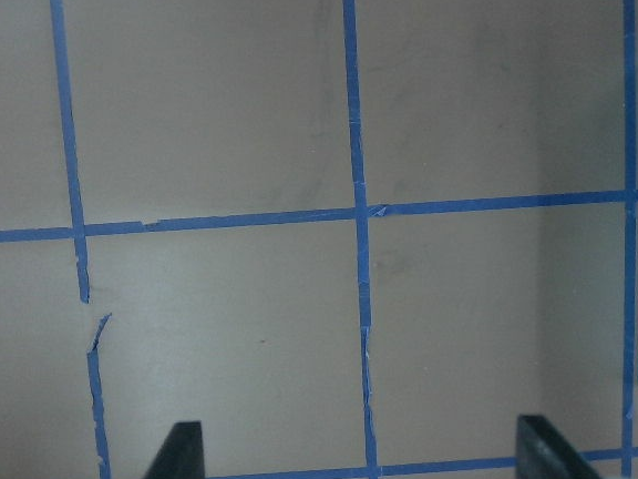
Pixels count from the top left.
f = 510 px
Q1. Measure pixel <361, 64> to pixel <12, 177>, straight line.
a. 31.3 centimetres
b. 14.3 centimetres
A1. a.

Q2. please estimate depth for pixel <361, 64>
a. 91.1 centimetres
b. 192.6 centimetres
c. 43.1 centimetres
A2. c.

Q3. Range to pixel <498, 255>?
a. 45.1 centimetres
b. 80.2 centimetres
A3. a.

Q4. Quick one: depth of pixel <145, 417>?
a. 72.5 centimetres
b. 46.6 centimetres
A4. b.

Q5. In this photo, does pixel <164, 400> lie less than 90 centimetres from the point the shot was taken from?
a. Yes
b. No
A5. a.

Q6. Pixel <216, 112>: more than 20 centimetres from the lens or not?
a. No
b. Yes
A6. b.

